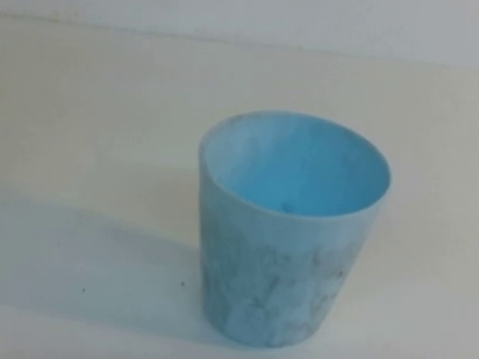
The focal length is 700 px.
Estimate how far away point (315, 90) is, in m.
0.54
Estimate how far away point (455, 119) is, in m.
0.53
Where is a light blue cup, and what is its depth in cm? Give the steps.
Location: (294, 186)
Endpoints: (295, 114), (295, 342)
Size in pixels = 342 - 114 = 228 px
Actual size ≈ 10.5 cm
Depth = focal length × actual size / size in pixels = 700 × 10.5 / 228 = 32.2 cm
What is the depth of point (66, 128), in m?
0.46
